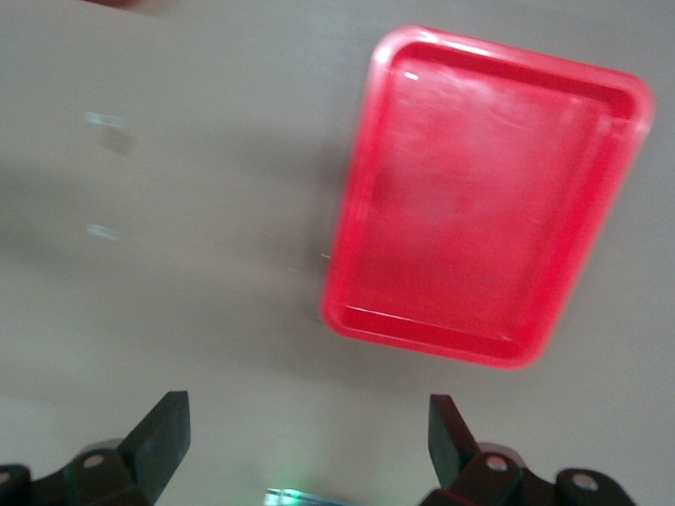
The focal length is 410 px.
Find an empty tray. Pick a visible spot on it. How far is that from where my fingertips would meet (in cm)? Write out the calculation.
Where the fingertips would meet: pixel (313, 403), depth ≈ 16.4 cm
Empty tray: pixel (484, 200), depth ≈ 44.5 cm
Forward = object depth − fingertip depth = 44.5 − 16.4 = 28.1 cm
Right of the fingertips ≈ 16.9 cm
Down from the fingertips ≈ -11.9 cm
Straight-line distance = √(forward² + right² + down²) = √(28.1² + 16.9² + (-11.9)²) = 34.9 cm
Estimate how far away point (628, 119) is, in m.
0.386
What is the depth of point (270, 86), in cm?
41.7
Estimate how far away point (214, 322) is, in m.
0.526
